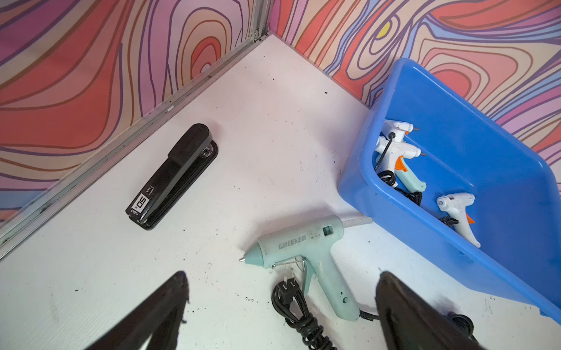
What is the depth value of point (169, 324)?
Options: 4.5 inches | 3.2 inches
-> 3.2 inches
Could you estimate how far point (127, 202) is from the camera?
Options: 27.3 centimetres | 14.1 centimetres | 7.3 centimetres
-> 27.3 centimetres
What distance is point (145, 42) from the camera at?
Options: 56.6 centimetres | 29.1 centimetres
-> 29.1 centimetres
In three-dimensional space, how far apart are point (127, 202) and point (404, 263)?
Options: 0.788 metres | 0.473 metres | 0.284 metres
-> 0.473 metres
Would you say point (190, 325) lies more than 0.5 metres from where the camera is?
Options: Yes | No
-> No
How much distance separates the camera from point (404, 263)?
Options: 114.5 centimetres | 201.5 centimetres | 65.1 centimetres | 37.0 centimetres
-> 37.0 centimetres
